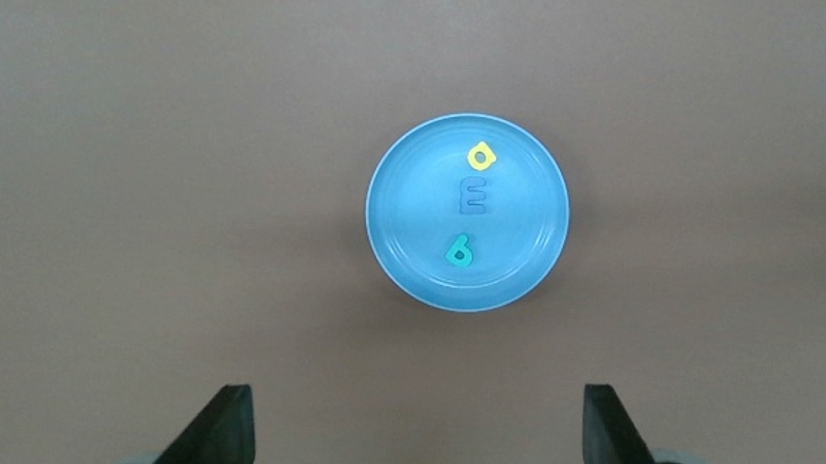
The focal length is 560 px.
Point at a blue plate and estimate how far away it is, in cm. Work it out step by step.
Pixel: (469, 208)
Endpoints: (366, 213), (567, 213)
Apparent span = 567 − 366 = 201 px
Actual span ≈ 19.6 cm
Depth = focal length × actual span ÷ apparent span = 560 × 19.6 ÷ 201 = 54.6 cm
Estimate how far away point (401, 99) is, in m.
0.551
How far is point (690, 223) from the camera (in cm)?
57.5
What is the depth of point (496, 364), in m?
0.594
